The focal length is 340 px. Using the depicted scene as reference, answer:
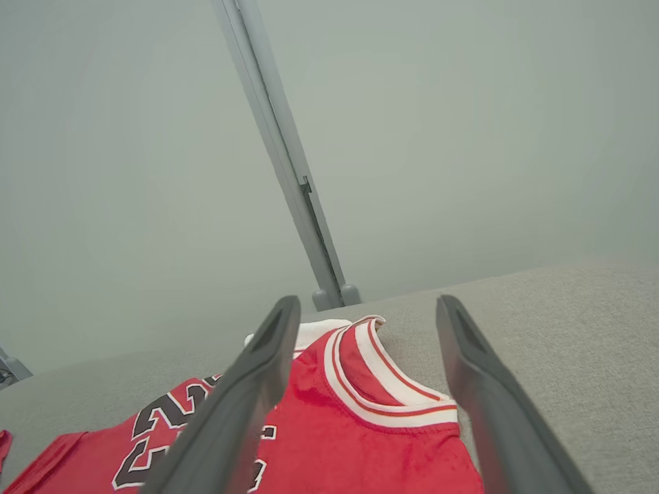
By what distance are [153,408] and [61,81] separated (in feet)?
2.238

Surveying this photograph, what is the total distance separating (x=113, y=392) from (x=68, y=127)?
563 mm

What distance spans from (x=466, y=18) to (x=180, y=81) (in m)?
0.509

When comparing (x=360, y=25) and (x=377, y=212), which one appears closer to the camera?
(x=360, y=25)

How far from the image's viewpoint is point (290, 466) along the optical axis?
0.786 feet

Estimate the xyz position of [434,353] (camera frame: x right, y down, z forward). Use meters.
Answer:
(0.104, 0.107, 0.323)

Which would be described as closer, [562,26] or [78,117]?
[562,26]

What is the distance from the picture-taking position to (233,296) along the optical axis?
83.1 centimetres

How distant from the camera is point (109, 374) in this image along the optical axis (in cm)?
49.3

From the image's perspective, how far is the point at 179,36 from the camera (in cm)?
64.0

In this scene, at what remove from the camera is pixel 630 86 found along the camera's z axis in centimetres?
52.6

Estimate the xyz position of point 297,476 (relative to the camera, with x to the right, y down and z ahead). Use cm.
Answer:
(-2.3, 16.4, 23.1)

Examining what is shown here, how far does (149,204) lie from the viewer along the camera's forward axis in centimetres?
76.7

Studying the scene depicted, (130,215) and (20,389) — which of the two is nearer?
(20,389)

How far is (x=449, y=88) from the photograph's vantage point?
1.934 feet

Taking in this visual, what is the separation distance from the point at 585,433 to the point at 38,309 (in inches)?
46.27

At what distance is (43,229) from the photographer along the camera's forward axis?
82.2 centimetres
